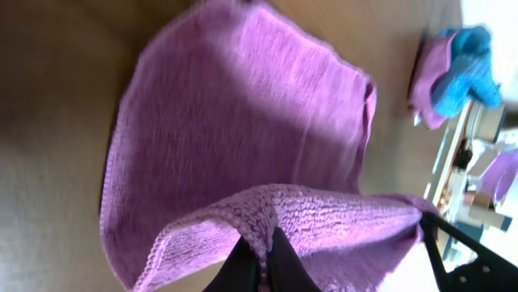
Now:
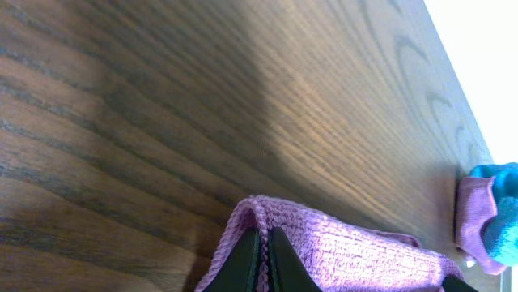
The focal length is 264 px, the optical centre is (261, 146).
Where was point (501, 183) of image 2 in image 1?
[461, 43]
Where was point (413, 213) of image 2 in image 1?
[372, 59]
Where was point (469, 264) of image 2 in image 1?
[415, 122]
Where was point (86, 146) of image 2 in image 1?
out of view
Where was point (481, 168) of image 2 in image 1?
[448, 31]
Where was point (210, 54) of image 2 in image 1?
out of view
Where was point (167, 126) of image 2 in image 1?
out of view
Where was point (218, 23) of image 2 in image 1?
out of view
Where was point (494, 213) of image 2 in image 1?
[447, 70]
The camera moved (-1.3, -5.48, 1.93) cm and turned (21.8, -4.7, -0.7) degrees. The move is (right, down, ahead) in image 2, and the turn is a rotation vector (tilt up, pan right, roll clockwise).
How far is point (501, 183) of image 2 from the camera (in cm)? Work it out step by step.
In image 1: (461, 43)
Lens distortion: small
With the camera's turn undone = (461, 43) rotated by (-21.8, 4.7, 0.7) degrees = (482, 148)
Parallax in y = 148 - 183 = -35 px
Pixels from centre = 148 - 146 = 2 px
Depth = (focal length · move down - pixels from centre · move ahead) / parallax = (264 · (-5.48) - 2 · 1.93) / (-35) = (-1446.72 - 3.86) / (-35) = -1450.58 / (-35) = 41.4 cm
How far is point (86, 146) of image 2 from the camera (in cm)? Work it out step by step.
In image 1: out of view, so can't triangulate
Depth ≈ 8.9 cm
